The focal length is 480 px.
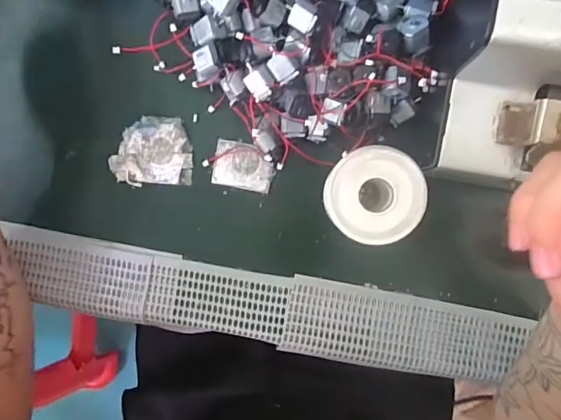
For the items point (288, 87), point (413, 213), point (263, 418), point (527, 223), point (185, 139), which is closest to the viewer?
point (527, 223)

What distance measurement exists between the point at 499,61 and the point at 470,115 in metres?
0.04

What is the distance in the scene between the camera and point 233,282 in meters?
0.38

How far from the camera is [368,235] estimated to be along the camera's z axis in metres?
0.31

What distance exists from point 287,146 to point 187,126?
0.284 feet

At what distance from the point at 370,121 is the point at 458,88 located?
0.07 meters

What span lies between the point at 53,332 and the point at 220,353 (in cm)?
65.2

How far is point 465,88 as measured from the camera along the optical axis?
289mm

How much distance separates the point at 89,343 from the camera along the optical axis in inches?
38.88

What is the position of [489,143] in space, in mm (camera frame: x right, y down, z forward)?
(126, -40, 288)

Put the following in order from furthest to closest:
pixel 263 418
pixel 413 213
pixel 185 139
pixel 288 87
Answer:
pixel 263 418 > pixel 185 139 > pixel 288 87 > pixel 413 213

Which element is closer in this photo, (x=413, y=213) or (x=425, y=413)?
(x=413, y=213)

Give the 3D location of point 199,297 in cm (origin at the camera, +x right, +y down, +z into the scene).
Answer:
(-6.5, 7.1, 38.6)

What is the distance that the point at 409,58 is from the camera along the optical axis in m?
0.34

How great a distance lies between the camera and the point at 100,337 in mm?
1047

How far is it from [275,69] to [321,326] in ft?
0.65

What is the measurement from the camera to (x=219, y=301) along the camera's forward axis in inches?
15.19

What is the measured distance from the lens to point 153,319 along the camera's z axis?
38.4 centimetres

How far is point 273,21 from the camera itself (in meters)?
0.34

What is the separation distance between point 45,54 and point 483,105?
13.92 inches

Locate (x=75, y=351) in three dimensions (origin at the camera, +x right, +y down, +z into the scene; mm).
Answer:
(-412, 286, 960)

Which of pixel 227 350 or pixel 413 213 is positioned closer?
pixel 413 213
